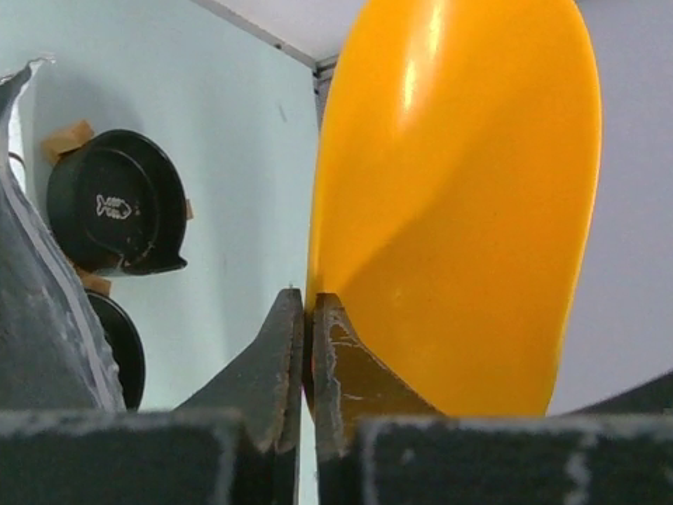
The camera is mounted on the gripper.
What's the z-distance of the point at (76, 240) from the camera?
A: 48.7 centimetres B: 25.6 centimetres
A
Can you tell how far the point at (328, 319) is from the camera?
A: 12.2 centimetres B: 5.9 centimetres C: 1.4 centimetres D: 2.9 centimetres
A
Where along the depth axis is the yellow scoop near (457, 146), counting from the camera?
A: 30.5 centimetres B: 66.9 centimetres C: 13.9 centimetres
C
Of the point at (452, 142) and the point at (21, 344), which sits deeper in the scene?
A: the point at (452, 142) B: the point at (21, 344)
B
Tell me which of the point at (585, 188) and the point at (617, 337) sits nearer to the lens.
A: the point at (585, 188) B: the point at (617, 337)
A
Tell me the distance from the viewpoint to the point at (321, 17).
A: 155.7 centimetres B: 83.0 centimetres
B
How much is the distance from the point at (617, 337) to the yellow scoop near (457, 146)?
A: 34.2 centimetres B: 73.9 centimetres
B
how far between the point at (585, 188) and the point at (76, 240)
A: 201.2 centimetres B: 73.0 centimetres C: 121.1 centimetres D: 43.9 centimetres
D
